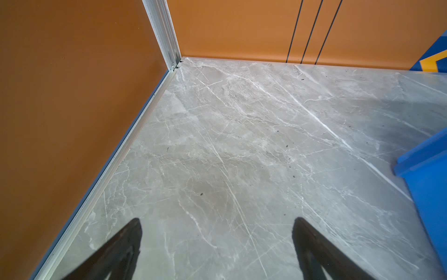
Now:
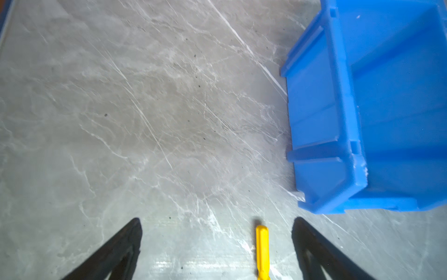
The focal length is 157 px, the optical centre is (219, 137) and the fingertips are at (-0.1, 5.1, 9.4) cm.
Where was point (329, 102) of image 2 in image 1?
out of view
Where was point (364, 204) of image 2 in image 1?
out of view
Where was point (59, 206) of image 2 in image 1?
out of view
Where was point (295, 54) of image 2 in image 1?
[425, 158]
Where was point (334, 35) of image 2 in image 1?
out of view
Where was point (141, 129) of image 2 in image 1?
[233, 215]
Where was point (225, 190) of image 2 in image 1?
out of view
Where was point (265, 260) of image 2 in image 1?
out of view
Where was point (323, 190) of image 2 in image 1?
out of view
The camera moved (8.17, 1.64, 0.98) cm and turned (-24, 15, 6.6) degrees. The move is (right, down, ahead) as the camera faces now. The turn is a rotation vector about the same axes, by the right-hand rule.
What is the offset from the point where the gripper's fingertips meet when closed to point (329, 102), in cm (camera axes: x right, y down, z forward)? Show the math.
Match in image 1: out of view, so can't triangulate
Estimated depth ≈ 17.1 cm
Right of the camera ≈ 12.0 cm
Down from the camera ≈ -3.6 cm
Offset = (right, down, depth) - fingertips = (12.0, -3.6, 17.1) - (-0.1, 5.1, 9.4) = (12.1, -8.7, 7.7) cm
If I closed now, would that point be between the fingertips? no
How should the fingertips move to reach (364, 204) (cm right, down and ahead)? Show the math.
Match in image 1: out of view, so can't triangulate
Estimated depth ≈ 19.2 cm
Right of the camera ≈ 17.9 cm
Down from the camera ≈ 7.7 cm
Offset = (right, down, depth) - fingertips = (17.9, 7.7, 19.2) - (-0.1, 5.1, 9.4) = (18.0, 2.6, 9.8) cm
If I closed now, would that point be between the fingertips? no
